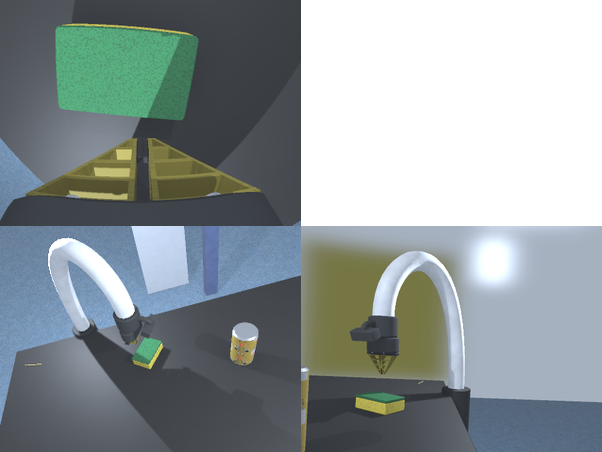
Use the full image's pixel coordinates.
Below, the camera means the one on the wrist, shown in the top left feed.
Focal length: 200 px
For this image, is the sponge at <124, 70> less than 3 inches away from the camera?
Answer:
No.
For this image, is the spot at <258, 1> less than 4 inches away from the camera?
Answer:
No.
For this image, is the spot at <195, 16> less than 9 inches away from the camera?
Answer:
Yes.
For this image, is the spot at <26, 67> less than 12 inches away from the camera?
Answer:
Yes.
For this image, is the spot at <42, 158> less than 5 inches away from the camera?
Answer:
No.
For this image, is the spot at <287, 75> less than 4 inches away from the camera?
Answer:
No.
